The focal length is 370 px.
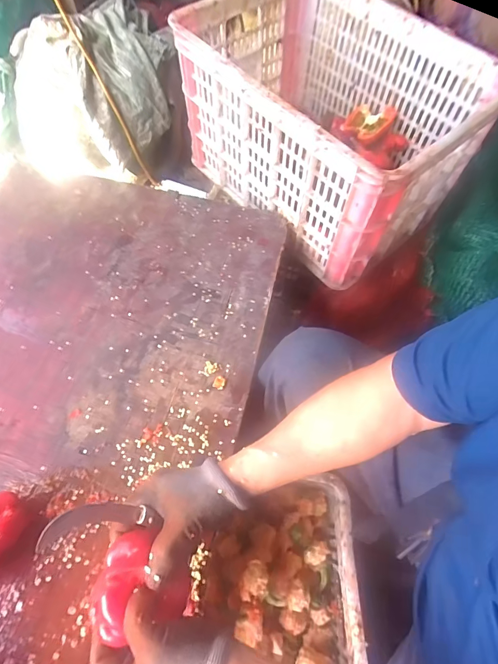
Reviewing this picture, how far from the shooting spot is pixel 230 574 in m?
0.54

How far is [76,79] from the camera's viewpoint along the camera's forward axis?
914 mm

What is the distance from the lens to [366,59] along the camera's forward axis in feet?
2.38

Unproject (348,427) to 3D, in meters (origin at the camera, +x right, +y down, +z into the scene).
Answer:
(0.102, 0.097, 0.375)

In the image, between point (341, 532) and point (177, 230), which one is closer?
point (341, 532)

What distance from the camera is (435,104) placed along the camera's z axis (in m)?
0.68

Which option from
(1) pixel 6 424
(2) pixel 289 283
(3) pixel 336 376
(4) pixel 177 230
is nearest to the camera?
(3) pixel 336 376

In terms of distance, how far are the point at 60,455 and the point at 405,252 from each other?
757 millimetres

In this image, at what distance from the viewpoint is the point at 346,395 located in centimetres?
38.7

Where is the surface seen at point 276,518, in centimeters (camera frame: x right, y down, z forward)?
(4.4, 30.0, 59.2)

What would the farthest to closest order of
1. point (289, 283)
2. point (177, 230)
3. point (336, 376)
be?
1. point (289, 283)
2. point (177, 230)
3. point (336, 376)

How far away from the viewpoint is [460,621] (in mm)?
344

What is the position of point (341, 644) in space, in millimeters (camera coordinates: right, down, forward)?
(136, 459, 541)

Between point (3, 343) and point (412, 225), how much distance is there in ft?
2.53

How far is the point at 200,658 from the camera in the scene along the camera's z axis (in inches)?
11.86

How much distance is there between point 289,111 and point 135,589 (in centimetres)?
59.4

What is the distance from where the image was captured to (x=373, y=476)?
445mm

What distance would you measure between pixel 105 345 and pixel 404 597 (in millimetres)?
710

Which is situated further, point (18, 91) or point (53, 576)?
point (18, 91)

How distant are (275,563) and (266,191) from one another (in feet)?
2.12

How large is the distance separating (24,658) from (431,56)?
3.405ft

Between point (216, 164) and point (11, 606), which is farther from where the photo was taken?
point (216, 164)

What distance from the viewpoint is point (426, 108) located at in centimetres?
69.8
